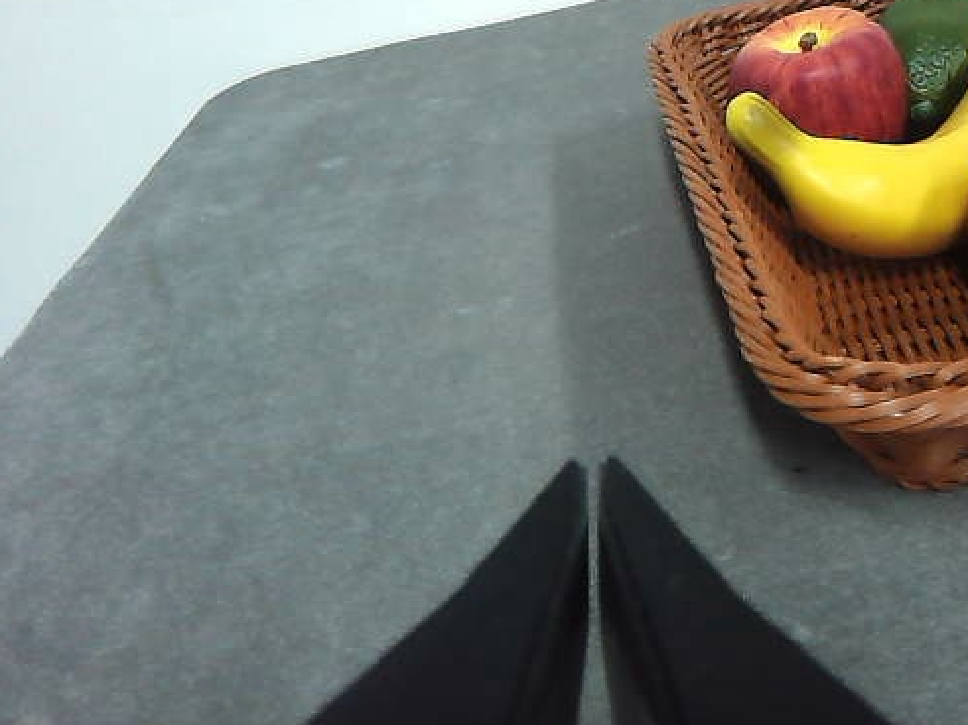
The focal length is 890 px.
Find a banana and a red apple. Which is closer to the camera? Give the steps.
Banana: at (876, 199), depth ≈ 29.5 cm
Red apple: at (827, 64), depth ≈ 33.2 cm
Comparison: 29.5 < 33.2
Closer to the camera: banana
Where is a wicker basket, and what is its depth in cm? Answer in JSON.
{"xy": [937, 408], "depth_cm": 20.5}
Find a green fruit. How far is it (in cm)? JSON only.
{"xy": [937, 24], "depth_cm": 37.4}
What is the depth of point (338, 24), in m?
0.70
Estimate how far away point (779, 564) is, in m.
0.24
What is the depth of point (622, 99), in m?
0.53
